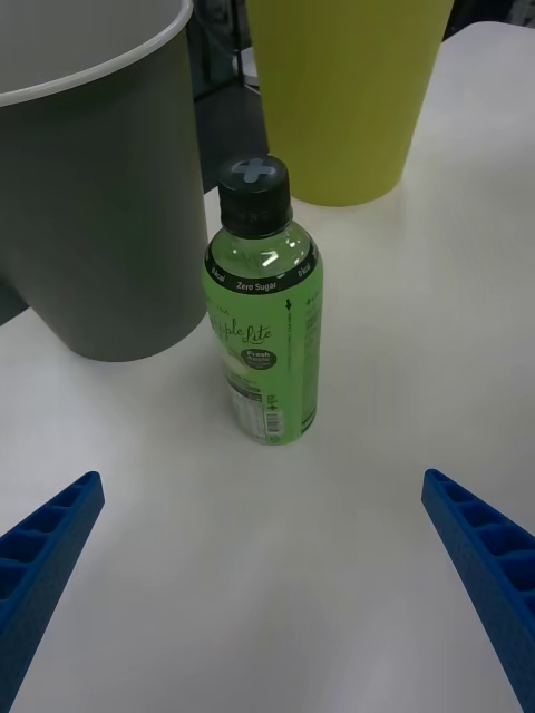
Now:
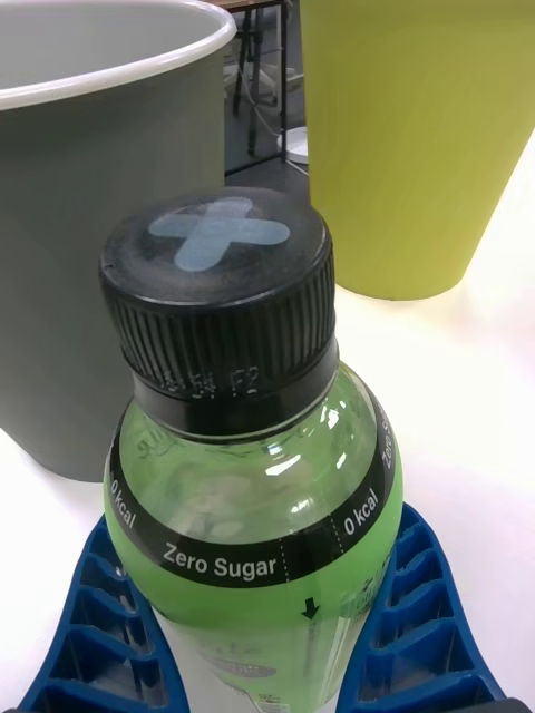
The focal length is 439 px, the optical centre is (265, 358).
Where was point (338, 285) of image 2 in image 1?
[294, 197]
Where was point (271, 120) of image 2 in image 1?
[224, 41]
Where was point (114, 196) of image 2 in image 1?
[126, 138]
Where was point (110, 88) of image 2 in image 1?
[120, 68]
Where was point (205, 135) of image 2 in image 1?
[178, 88]
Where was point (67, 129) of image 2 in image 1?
[97, 98]
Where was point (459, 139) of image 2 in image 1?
[374, 63]
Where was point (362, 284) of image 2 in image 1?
[315, 195]
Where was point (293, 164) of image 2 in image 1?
[251, 87]
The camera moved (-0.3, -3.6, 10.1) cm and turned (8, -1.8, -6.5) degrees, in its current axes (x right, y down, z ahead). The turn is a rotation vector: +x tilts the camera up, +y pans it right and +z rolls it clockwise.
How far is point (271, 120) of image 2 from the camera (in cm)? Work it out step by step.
In image 1: (224, 41)
Lens distortion: small
Without the rotation = (224, 41) rotated by (-8, 1.8, 6.5) degrees = (270, 125)
Parallax in y = 125 - 120 = 5 px, too small to triangulate
Depth by eye ≈ 264.7 cm
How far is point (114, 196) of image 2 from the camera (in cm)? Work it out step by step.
In image 1: (126, 138)
Lens distortion: small
Without the rotation = (126, 138) rotated by (-8, 1.8, 6.5) degrees = (169, 199)
Parallax in x = 169 - 114 = 55 px
Pixels from centre = 169 - 265 = -96 px
Depth = (focal length · move right - pixels from centre · move ahead) / parallax = (439 · (-0.3) - (-96) · 10.1) / 55 = (-131.7 - (-969.6)) / 55 = 837.9 / 55 = 15.2 cm
